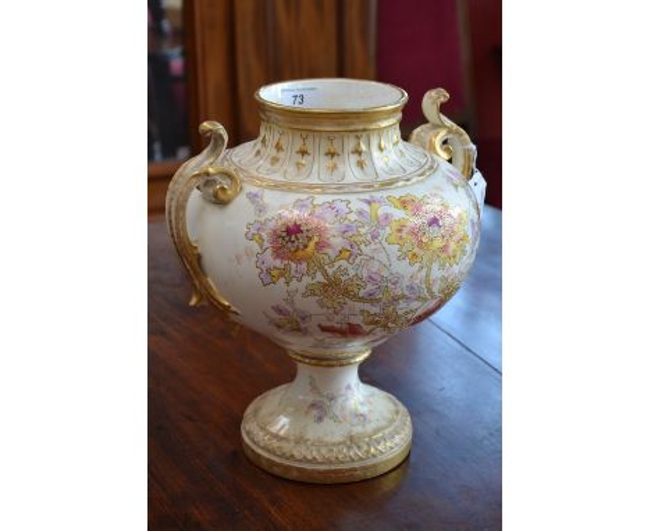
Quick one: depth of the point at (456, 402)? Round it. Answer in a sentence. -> Measured from the camera, the point at (456, 402) is 1.4 m away.
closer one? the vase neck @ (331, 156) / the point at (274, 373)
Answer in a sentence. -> Between the vase neck @ (331, 156) and the point at (274, 373), the one that comes first in depth is the vase neck @ (331, 156).
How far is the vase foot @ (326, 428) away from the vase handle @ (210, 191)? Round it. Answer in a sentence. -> The distance separating the vase foot @ (326, 428) and the vase handle @ (210, 191) is roughly 0.2 m.
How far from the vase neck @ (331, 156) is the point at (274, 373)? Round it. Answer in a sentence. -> Going straight from the point at (274, 373) to the vase neck @ (331, 156) covers 0.3 m.
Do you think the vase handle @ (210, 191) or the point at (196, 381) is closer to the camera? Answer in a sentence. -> Of the vase handle @ (210, 191) and the point at (196, 381), the one in front from the camera's view is the vase handle @ (210, 191).
